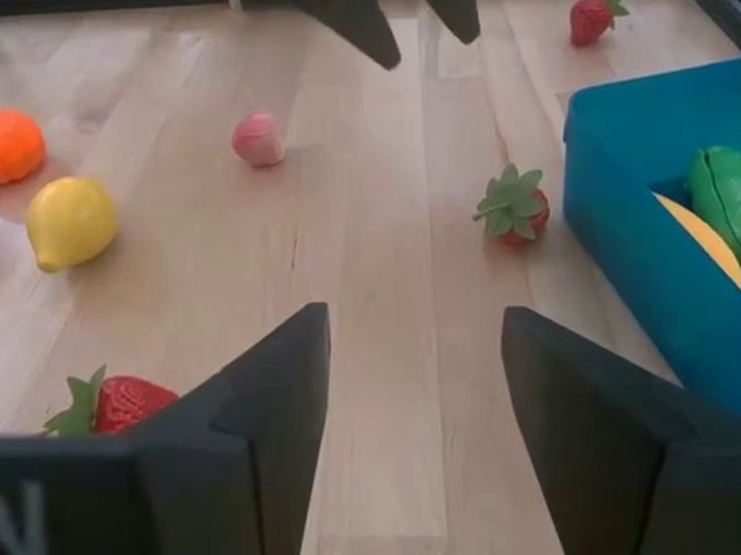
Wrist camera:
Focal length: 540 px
[request] Turned a quarter turn clockwise, would the red strawberry at pixel x=593, y=12 sit above the lemon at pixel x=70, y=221 in the picture?
[reply] no
[request] In standard image coordinates, where y grows downward, which of the green pepper at pixel x=731, y=203 or the red strawberry at pixel x=593, y=12 has the smaller y value?
[reply] the red strawberry
[request] If the red strawberry at pixel x=593, y=12 were nudged slightly to the right from the camera's view, would the red strawberry at pixel x=593, y=12 and the lemon end up further apart or closer together?
[reply] further apart
[request] Tearing strips off a print of this image starting at its top, which of the red strawberry at pixel x=593, y=12 or the lemon is torn away first?
[reply] the red strawberry
